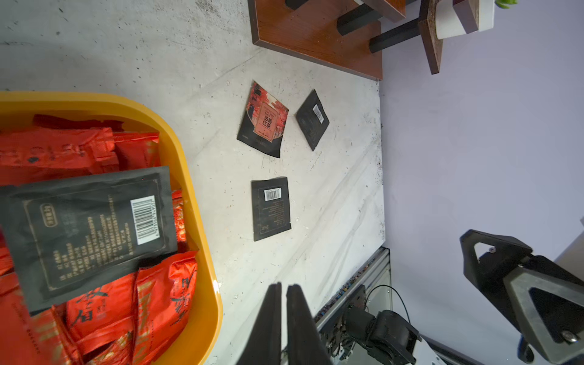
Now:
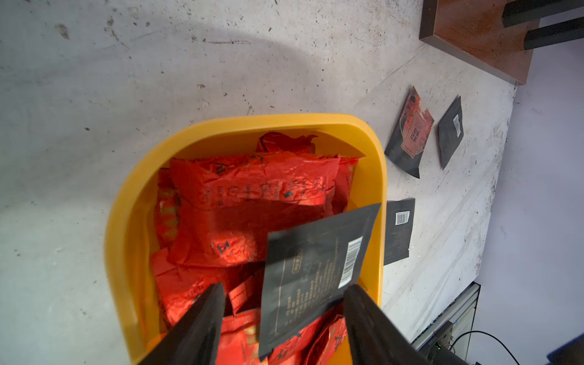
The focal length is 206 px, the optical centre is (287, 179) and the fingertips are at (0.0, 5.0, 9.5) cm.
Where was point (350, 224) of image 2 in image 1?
[126, 184]
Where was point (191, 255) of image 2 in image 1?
out of view
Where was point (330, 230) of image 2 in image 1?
[95, 188]
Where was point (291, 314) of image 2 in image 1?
[67, 269]
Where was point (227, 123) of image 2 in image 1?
out of view
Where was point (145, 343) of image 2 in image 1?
out of view
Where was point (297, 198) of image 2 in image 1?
[46, 162]
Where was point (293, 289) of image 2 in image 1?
[58, 243]
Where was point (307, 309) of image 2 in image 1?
[92, 263]
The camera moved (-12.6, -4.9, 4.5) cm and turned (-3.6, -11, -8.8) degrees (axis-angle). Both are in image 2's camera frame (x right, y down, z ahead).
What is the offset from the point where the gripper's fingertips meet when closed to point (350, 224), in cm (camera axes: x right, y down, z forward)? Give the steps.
Same point in image 1: (126, 184)
Lens distortion: small
With the camera's turn undone = (126, 184) rotated by (3.6, 11, 8.8) degrees = (183, 152)
Shift in x = 183 − 350 = -167 px
Pixels from centre = 183 − 287 = -104 px
Depth = (focal length × move right − pixels from centre × move ahead) / shift = (206 × (-12.6) − (-104) × 4.5) / (-167) = (-2595.6 − (-468)) / (-167) = -2127.6 / (-167) = 12.7 cm
Right of the camera ≈ 4.0 cm
Down from the camera ≈ 2.6 cm
Offset = (right, down, depth) − fingertips = (4.0, 2.6, 12.7) − (0.0, 5.0, 9.5) = (4.0, -2.4, 3.2) cm
Would the fingertips close on that exact spot? no
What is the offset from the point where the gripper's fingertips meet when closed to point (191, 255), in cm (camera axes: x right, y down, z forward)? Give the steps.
Same point in image 1: out of view, so can't triangulate
Depth ≈ 10.8 cm
Right of the camera ≈ -5.0 cm
Down from the camera ≈ 3.7 cm
Offset = (right, down, depth) − fingertips = (-5.0, 3.7, 10.8) − (0.0, 5.0, 9.5) = (-5.0, -1.3, 1.3) cm
Would the fingertips close on that exact spot? no
